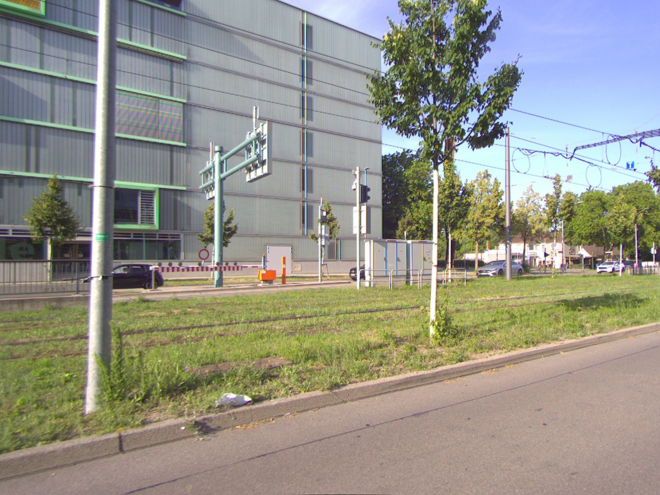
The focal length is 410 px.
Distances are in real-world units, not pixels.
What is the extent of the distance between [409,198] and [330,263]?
15.5m

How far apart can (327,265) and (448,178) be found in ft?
76.4

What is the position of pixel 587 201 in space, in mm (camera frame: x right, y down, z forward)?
(48521, -8374, 74884)

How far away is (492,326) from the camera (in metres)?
7.87

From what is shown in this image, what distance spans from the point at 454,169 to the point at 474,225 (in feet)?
87.8

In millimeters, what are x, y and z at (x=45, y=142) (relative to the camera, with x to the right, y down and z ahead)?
(-20598, -7311, 30288)

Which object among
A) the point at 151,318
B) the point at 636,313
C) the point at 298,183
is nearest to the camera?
the point at 151,318

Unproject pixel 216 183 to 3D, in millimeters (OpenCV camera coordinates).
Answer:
(-6307, -3425, 22847)

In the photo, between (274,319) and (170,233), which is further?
(170,233)

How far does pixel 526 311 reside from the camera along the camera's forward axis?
1000cm

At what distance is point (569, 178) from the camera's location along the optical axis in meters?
21.9

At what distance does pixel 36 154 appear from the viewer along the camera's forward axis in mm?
29907

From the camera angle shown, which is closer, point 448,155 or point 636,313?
point 448,155

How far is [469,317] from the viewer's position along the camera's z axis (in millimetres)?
9355

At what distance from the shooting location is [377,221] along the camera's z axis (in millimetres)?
46756

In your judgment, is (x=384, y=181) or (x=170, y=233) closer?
(x=170, y=233)

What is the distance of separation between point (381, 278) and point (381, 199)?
112 feet

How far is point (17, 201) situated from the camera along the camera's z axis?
1156 inches

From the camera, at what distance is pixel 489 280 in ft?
77.4

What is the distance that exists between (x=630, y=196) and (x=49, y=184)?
87787 millimetres

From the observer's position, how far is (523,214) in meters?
50.8

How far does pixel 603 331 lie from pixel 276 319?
646 cm

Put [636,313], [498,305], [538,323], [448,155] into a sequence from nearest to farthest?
[448,155] → [538,323] → [636,313] → [498,305]
